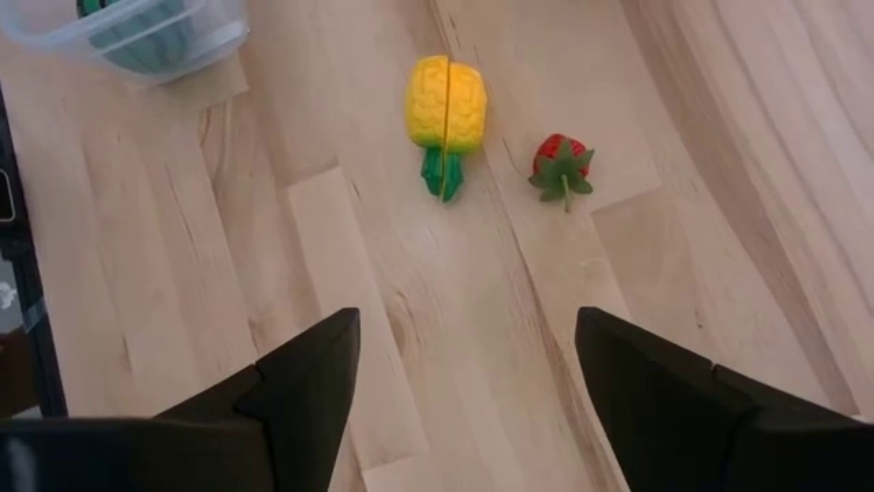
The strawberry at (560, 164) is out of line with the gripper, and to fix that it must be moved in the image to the left.
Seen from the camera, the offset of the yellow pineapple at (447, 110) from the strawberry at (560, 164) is 0.063m left, 0.030m up and 0.001m back.
